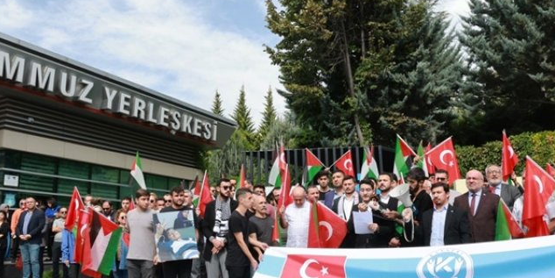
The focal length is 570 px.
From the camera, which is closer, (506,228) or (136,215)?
(506,228)

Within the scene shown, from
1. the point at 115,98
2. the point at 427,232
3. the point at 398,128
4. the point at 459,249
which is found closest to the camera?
the point at 459,249

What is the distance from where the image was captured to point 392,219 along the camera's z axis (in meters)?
7.72

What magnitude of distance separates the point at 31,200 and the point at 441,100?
16265mm

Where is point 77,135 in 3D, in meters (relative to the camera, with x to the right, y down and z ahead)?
(-6.90, -0.12, 19.17)

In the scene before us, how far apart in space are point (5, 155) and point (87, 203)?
650 cm

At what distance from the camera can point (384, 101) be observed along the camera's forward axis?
23197mm

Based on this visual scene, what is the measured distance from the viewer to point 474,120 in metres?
21.6

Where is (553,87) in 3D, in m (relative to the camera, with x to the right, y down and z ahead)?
(8.80, -1.66, 18.62)

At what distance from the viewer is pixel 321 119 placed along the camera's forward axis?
82.4 feet

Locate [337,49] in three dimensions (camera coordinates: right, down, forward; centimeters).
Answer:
(256, -386, 2462)

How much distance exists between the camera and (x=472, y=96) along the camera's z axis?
20.9 meters

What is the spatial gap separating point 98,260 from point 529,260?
6.65 metres

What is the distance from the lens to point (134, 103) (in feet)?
65.9

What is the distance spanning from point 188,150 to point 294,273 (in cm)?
1860

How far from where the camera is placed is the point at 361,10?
954 inches

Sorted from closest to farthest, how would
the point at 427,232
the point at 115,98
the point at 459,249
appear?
the point at 459,249 < the point at 427,232 < the point at 115,98

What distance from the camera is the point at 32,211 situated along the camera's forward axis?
12.5 metres

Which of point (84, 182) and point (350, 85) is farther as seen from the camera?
point (350, 85)

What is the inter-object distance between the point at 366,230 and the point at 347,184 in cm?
76

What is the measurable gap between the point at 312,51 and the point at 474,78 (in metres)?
6.92

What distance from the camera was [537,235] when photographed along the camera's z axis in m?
6.84

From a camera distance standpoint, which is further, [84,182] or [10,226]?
[84,182]
